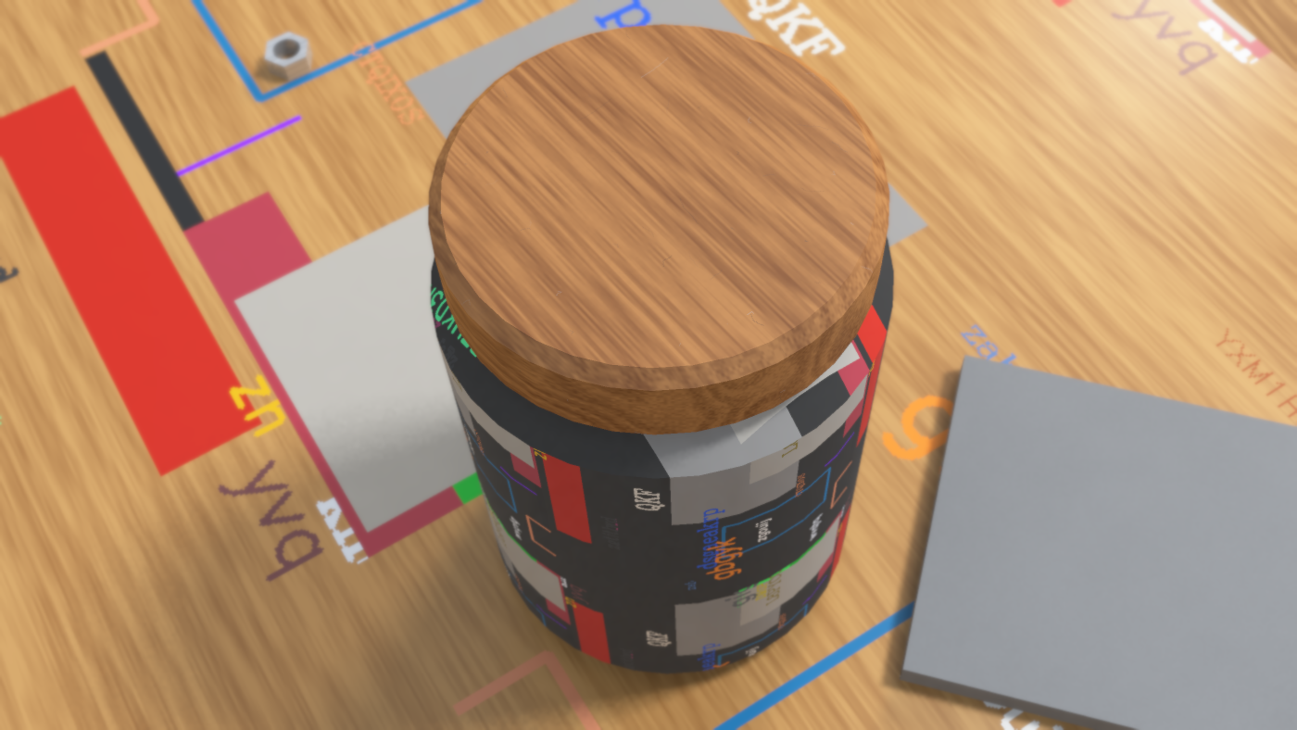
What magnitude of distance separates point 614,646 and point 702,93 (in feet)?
0.324

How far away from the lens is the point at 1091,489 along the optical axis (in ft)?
0.870

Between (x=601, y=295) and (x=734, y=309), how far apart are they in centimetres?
1.6

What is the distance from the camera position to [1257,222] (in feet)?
0.994

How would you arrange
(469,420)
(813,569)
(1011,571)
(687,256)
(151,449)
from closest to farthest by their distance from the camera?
(687,256) → (469,420) → (813,569) → (1011,571) → (151,449)

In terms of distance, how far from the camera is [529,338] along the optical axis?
0.172 m

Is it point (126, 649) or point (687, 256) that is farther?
point (126, 649)

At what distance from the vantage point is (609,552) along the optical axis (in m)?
0.207

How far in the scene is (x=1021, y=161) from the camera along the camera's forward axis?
314 mm

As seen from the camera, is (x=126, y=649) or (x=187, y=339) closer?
(x=126, y=649)

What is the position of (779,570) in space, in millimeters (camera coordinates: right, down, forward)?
(21, 32, 223)

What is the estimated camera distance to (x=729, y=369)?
170 millimetres

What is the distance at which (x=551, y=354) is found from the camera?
0.563 feet

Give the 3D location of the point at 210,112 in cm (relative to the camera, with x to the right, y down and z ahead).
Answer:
(-10.2, -5.9, 32.9)

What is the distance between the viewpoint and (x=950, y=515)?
0.864ft

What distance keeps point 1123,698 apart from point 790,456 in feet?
0.312

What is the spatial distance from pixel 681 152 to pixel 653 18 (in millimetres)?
163
